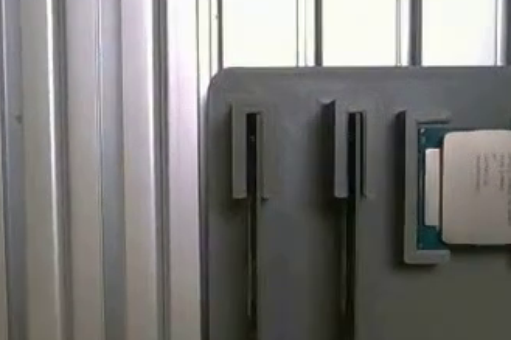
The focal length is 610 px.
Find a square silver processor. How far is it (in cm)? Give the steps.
Position in the image: (493, 168)
Edges: (493, 131), (493, 244)
Size in the image = 244 - 131 = 113 px
Actual size ≈ 4.2 cm
Distance from the camera = focal length × actual size / size in the image = 610 × 4.2 / 113 = 22.7 cm
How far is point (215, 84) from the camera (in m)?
0.238
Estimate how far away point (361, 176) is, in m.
0.216
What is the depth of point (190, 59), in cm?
24.5
